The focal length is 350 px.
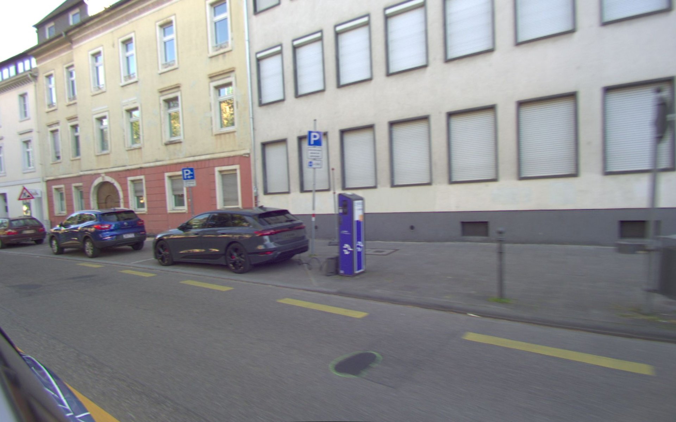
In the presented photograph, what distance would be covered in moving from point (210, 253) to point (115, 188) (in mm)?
13652

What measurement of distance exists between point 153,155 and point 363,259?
1426 cm

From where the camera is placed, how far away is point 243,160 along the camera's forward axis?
47.7 feet

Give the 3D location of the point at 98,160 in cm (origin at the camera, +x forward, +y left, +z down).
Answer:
(1960, 1309, -268)

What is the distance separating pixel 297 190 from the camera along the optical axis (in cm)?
1318

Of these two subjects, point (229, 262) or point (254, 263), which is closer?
point (254, 263)

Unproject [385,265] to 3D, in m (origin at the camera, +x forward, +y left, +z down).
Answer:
(8.24, -1.23, 1.27)

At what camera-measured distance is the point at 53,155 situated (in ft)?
73.9

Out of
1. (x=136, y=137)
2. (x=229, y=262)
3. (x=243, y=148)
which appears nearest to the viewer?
(x=229, y=262)

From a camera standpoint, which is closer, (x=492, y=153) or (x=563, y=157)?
(x=563, y=157)

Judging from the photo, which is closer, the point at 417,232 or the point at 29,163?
the point at 417,232

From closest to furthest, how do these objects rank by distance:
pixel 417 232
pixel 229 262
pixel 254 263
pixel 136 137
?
1. pixel 254 263
2. pixel 229 262
3. pixel 417 232
4. pixel 136 137

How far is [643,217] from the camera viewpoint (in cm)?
809

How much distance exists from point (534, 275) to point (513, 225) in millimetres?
3209

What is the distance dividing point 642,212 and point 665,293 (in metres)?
3.94

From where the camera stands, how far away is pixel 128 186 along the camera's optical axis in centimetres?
1838

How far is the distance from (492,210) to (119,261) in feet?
38.1

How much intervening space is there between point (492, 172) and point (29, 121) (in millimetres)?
28559

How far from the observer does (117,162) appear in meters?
18.8

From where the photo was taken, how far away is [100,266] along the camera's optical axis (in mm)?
11100

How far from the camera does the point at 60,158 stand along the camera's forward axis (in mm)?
22158

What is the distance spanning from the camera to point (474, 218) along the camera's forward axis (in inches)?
393

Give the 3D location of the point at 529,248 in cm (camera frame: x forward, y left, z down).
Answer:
(913, -512, 99)
